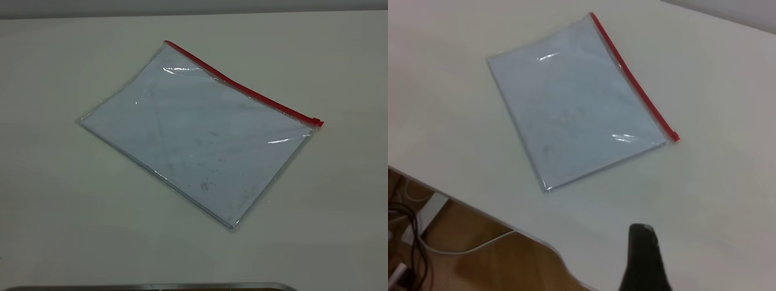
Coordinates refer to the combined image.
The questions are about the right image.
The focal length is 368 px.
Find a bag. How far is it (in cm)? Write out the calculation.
Location: (575, 103)
Endpoints: (516, 127), (633, 77)
Span in the image = √((633 - 516)² + (127 - 77)²) = 127 px
True span ≈ 22.7 cm
Distance from the camera = focal length × true span / span in the image = 368 × 22.7 / 127 = 65.8 cm
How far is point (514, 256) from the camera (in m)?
1.255
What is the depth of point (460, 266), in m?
1.247
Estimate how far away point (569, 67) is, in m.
0.679
